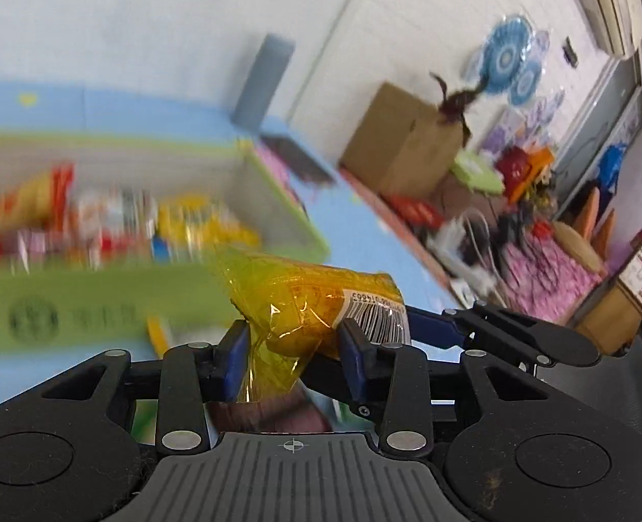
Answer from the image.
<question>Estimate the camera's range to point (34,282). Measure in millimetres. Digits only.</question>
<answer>172</answer>
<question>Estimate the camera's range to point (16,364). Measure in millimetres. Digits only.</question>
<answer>196</answer>
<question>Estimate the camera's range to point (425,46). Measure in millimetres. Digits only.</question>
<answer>871</answer>
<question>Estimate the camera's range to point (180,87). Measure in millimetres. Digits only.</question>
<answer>640</answer>
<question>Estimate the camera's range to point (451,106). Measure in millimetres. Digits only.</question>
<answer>872</answer>
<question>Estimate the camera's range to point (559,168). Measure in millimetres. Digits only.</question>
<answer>2051</answer>
